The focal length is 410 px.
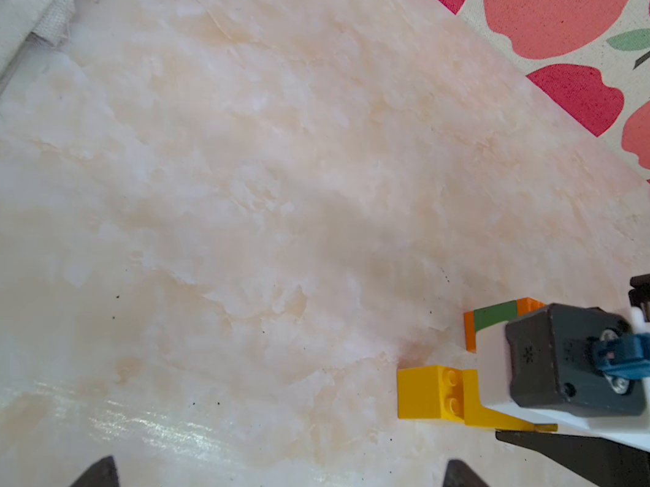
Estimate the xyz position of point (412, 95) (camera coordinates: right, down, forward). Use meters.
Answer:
(0.087, -0.143, 0.437)

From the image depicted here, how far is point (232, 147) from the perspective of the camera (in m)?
0.28

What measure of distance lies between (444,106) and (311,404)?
0.34 metres

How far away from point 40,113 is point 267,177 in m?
0.14

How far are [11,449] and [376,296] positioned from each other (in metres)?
0.24

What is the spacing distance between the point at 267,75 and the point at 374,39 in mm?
157

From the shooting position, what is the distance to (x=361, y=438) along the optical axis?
273 millimetres

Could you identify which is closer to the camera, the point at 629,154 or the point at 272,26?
the point at 272,26

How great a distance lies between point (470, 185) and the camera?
44.7 cm

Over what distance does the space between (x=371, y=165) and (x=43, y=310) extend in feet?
0.88

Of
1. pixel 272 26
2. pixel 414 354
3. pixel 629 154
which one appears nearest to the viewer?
pixel 414 354

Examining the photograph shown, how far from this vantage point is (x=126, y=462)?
7.48 inches

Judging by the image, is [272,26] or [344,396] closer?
[344,396]

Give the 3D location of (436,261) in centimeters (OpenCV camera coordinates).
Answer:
(9.5, 1.5, 37.6)

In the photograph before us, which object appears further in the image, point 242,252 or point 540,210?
point 540,210

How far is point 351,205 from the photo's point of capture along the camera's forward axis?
0.34 m

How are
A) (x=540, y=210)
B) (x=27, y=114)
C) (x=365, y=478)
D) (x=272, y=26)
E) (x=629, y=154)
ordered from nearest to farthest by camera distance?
(x=27, y=114) < (x=365, y=478) < (x=272, y=26) < (x=540, y=210) < (x=629, y=154)

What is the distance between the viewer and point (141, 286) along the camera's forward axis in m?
0.22

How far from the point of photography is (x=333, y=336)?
28.5 centimetres

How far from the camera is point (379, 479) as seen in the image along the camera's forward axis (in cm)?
27.1

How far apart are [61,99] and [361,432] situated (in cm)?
26.7

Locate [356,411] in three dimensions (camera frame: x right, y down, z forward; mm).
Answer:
(19, 105, 277)

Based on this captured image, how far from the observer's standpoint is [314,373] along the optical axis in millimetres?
267
